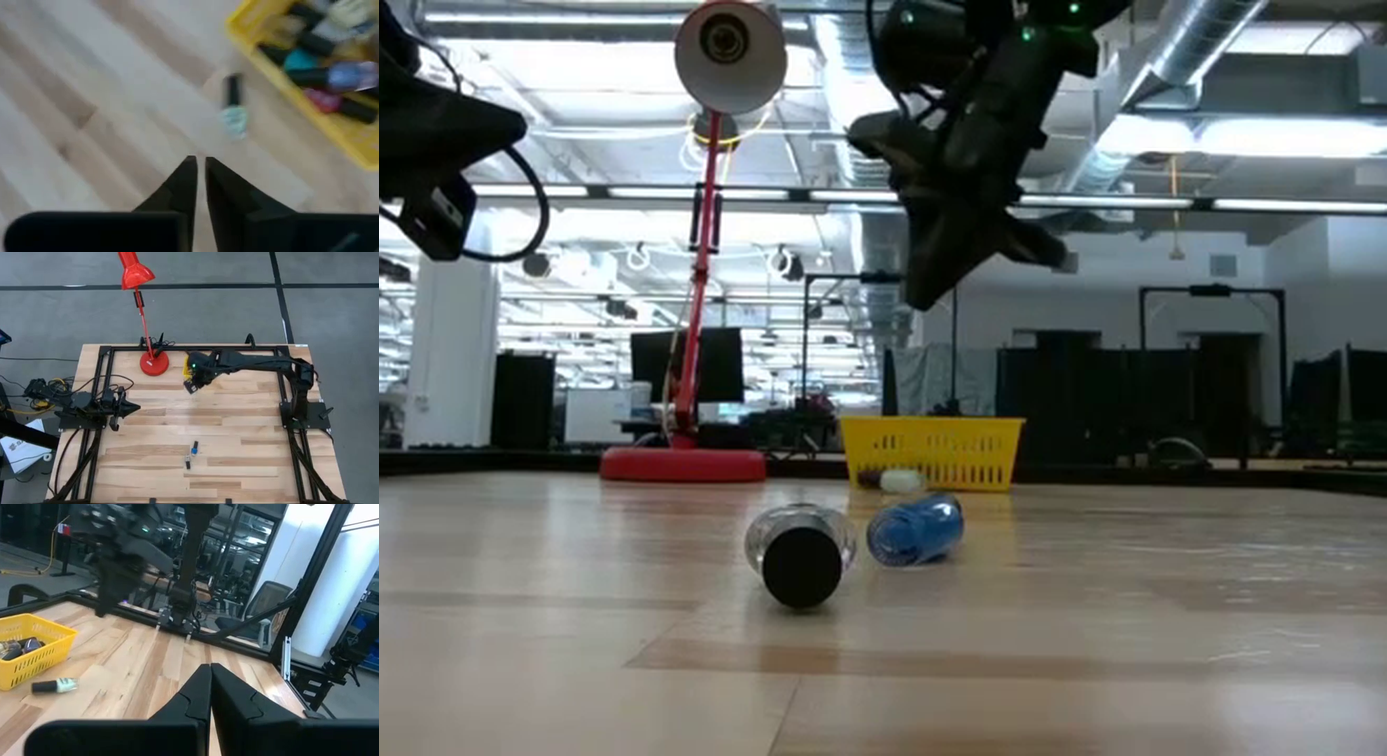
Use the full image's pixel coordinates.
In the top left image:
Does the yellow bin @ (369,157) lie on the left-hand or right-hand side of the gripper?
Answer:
right
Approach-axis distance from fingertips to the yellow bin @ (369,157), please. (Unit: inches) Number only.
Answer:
1.6
